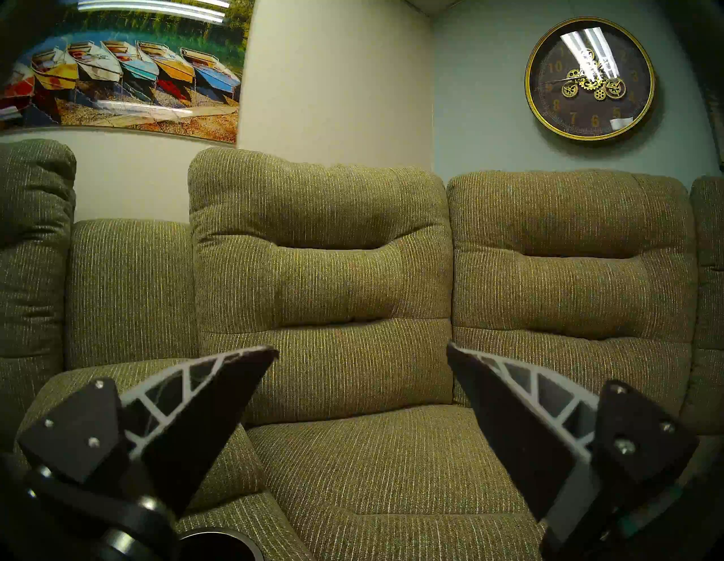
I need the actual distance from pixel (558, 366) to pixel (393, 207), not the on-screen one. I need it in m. 0.559m
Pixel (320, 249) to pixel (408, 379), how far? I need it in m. 0.394m
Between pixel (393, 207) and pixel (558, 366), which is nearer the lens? Pixel (558, 366)
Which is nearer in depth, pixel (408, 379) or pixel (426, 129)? Pixel (408, 379)
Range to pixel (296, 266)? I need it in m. 0.648m
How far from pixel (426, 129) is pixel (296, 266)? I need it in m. 1.406m
